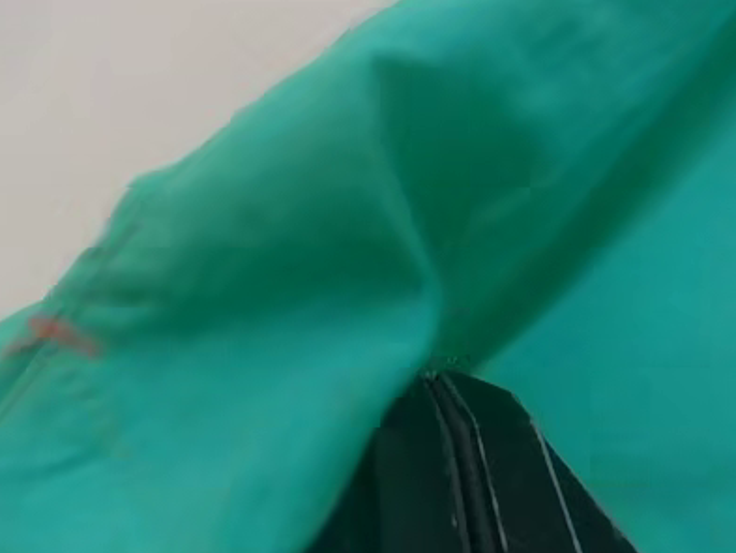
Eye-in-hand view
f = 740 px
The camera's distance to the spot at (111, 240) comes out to 3 inches.
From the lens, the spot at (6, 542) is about 3 inches away.
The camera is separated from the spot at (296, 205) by 3 inches.
